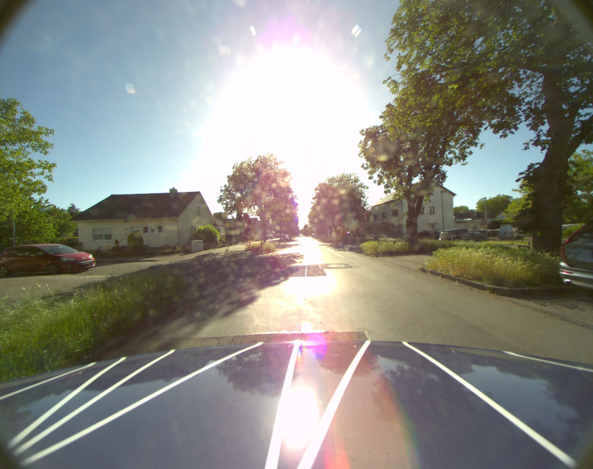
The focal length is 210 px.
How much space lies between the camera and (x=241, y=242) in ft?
111

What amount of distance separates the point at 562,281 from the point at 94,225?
32.0 m

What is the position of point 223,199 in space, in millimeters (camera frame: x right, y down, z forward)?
(-7709, -3862, 21674)

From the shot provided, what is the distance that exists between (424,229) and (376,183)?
1064 inches

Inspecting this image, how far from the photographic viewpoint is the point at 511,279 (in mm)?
5135

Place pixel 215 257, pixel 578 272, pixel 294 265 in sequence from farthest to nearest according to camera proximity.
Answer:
pixel 215 257, pixel 294 265, pixel 578 272

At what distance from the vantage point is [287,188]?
2214cm

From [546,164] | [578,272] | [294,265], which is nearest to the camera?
[578,272]

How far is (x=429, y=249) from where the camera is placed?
43.9 ft

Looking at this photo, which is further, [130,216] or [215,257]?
[130,216]

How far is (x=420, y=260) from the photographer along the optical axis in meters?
11.3

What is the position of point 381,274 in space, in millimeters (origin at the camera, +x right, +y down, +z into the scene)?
(3288, 1461, 8138)

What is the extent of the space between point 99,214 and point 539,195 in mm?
32406

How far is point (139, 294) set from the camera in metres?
4.49

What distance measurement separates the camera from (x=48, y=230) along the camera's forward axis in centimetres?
2195

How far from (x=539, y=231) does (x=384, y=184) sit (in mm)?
12323

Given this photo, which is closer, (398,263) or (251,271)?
(251,271)

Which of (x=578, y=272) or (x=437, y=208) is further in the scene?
(x=437, y=208)

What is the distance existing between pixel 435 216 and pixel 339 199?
1818 centimetres

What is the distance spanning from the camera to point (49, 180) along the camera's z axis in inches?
347

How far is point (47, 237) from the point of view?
2341 cm

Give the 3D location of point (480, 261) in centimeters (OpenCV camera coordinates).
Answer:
(533, 71, 607)

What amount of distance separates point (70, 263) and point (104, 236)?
14980 mm
